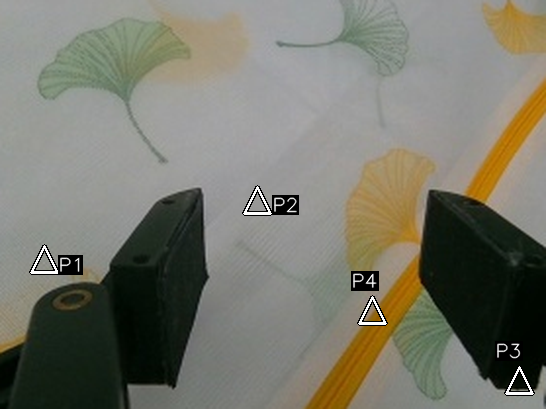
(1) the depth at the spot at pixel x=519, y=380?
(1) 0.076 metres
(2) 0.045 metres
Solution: 1
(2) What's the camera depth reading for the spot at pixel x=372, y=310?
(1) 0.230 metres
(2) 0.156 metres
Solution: 2
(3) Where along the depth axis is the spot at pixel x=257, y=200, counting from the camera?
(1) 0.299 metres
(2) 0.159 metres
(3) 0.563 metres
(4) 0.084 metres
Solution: 2
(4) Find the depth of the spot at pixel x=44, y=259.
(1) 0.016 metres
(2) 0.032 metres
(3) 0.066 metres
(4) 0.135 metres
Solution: 4
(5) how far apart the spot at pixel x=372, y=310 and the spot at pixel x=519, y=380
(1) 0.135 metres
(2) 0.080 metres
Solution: 2
